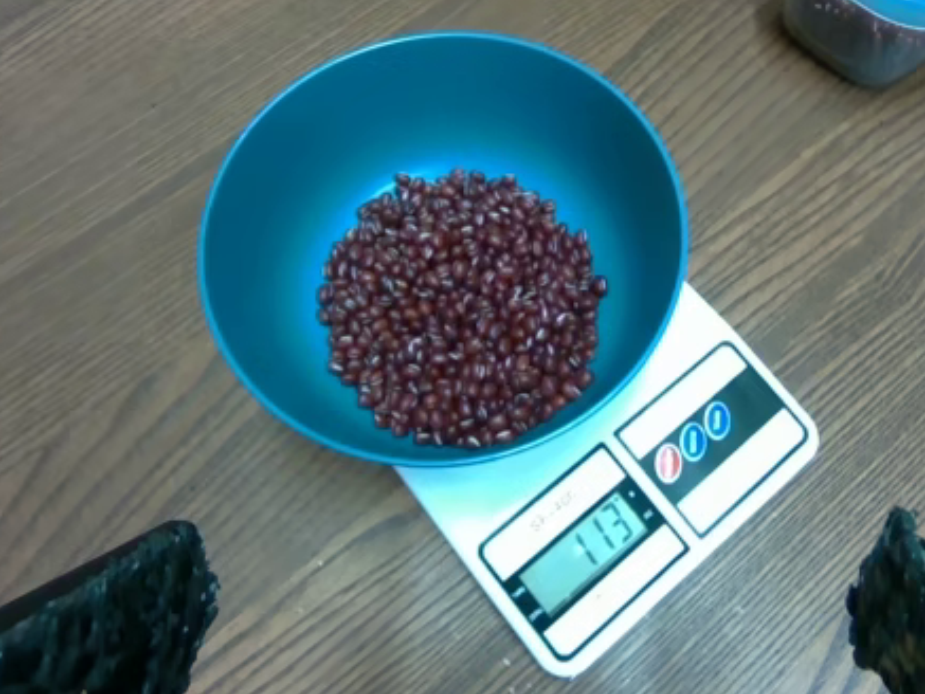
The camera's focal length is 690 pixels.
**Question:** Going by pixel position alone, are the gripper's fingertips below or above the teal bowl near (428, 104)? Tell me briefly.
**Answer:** In the shot, the gripper's fingertips are below the teal bowl near (428, 104).

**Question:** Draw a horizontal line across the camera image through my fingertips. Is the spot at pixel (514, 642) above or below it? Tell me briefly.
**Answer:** The spot at pixel (514, 642) appears below the fingertips in the camera image.

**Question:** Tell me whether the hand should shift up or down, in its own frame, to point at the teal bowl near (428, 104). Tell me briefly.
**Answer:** It's up.

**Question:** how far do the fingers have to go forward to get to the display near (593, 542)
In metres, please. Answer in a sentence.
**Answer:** The forward offset of the display near (593, 542) from the gripper's fingertips along the gripper's axis is 0.137 m.

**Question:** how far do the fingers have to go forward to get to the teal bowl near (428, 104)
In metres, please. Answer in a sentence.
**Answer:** The forward offset of the teal bowl near (428, 104) from the gripper's fingertips along the gripper's axis is 0.226 m.

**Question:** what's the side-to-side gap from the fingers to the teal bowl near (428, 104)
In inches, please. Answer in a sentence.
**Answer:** Measured sideways from the fingers, the position of the teal bowl near (428, 104) is 1.9 in to the left.

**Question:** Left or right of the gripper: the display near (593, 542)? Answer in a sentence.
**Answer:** From the hand's current position, the display near (593, 542) is to the right.

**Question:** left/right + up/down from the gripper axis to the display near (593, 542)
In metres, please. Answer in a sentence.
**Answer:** It's 0.019 m to the right and 0.130 m down in the gripper's frame.

